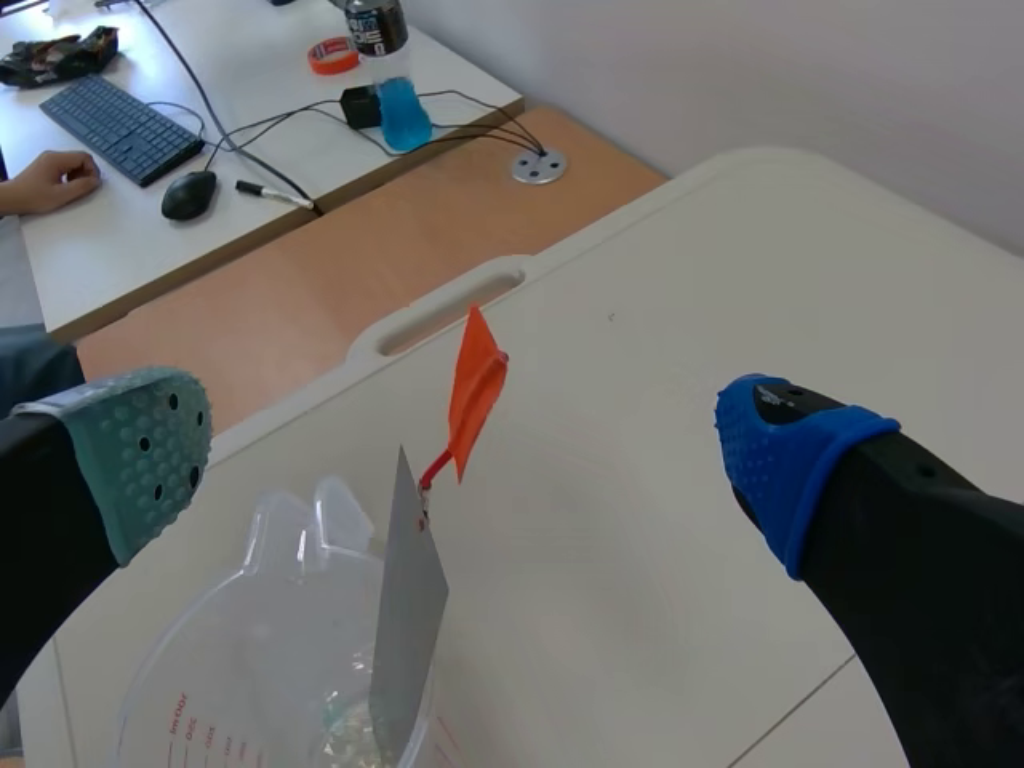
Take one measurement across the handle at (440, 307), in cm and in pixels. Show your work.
Physical size ≈ 13.4 cm
Opposite edges: (346, 362), (529, 257)
Apparent size = √((529 − 346)² + (362 − 257)²) = 211 px
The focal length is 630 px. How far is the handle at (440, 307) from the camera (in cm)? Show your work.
Distance = focal length × physical size ÷ apparent size = 630 × 13.4 ÷ 211 = 40.0 cm
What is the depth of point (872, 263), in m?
0.361
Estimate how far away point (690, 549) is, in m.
0.277
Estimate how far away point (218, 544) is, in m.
0.306
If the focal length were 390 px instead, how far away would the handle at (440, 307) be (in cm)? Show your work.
Distance = focal length × physical size ÷ apparent size = 390 × 13.4 ÷ 211 = 24.8 cm
